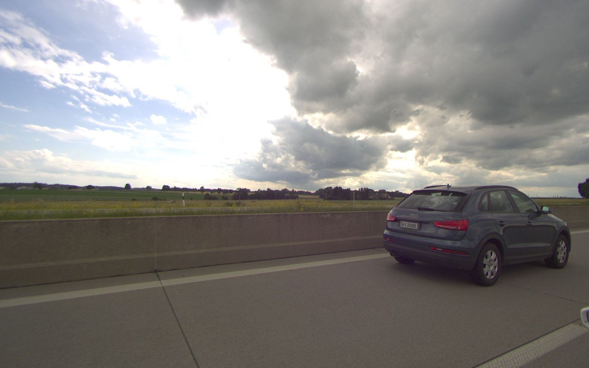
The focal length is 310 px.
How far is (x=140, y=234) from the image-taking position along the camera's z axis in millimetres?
5324

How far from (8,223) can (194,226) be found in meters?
2.62

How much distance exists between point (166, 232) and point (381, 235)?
150 inches

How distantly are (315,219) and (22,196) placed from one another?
2703cm

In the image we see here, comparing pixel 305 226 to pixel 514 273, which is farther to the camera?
pixel 514 273

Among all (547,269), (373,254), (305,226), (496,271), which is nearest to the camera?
(373,254)

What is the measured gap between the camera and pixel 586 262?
650 cm

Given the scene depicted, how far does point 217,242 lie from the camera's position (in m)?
5.97

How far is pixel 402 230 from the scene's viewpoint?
3925mm

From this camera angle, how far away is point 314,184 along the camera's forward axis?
435 centimetres

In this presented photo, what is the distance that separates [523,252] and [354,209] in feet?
20.0

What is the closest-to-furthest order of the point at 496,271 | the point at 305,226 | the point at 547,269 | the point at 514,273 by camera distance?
the point at 305,226 < the point at 496,271 < the point at 514,273 < the point at 547,269

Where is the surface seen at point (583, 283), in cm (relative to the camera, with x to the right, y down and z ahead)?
(474, 156, 507)

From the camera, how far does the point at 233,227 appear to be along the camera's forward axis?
20.2 ft

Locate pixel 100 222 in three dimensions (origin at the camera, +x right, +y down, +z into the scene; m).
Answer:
(-3.17, 0.60, 5.09)

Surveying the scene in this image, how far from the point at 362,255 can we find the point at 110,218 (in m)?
4.16

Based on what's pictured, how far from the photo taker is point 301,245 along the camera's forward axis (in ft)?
12.5

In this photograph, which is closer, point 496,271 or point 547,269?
point 496,271

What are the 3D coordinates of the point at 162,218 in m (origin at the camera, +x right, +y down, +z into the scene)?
(-2.36, 0.59, 5.54)

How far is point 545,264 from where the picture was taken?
20.5 ft

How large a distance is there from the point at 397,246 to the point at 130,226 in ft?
14.1

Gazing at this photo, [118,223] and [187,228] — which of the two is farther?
[187,228]

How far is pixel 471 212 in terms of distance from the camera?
483 cm
